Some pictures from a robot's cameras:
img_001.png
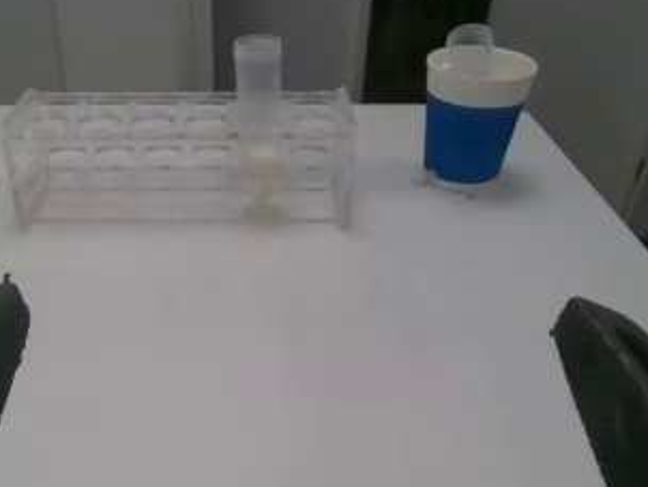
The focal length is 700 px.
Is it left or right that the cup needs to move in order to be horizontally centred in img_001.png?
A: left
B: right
A
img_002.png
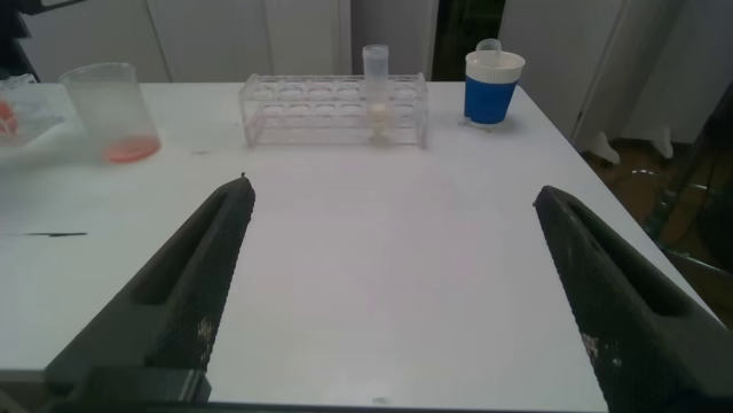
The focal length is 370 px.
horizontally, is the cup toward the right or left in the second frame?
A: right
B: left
A
